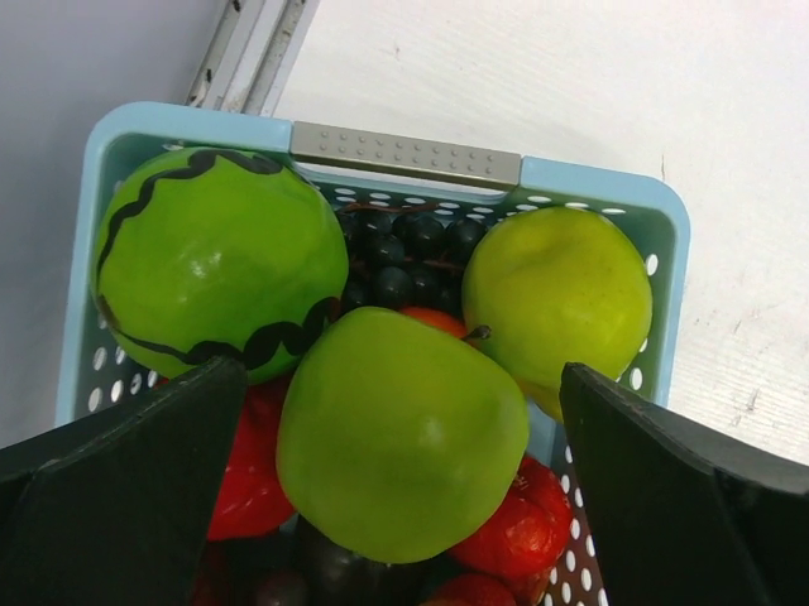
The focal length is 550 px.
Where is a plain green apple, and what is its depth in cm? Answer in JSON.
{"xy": [403, 429], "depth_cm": 14.4}
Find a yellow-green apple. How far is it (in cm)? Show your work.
Pixel: (556, 289)
Endpoints: (487, 232), (630, 365)
Size in the image = sqrt((630 - 487)**2 + (365 - 232)**2) = 195 px
Physical size ~ 6.9 cm
Distance from the camera = focal length * physical size / size in the image = 550 * 6.9 / 195 = 19.5 cm
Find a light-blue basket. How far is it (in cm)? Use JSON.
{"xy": [403, 153], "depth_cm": 18.5}
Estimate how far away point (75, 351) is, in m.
0.18
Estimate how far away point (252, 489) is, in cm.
19.7
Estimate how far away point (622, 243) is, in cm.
19.2
